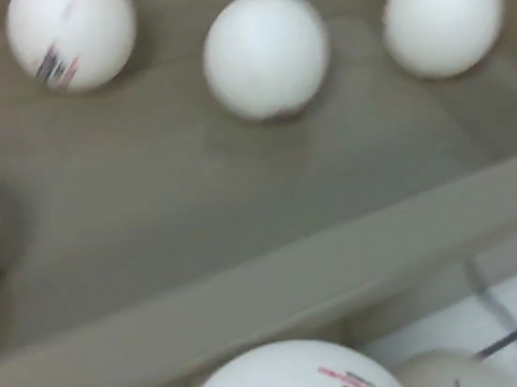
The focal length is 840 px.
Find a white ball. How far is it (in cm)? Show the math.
Pixel: (70, 17)
Opposite edges: (7, 23), (135, 23)
Size in pixels = 135 - 7 = 128 px
Real size ~ 4.0 cm
Distance from the camera = focal length * real size / size in pixels = 840 * 4.0 / 128 = 26.2 cm
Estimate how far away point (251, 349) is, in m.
0.128
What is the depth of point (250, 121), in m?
0.288
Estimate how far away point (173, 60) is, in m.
0.302
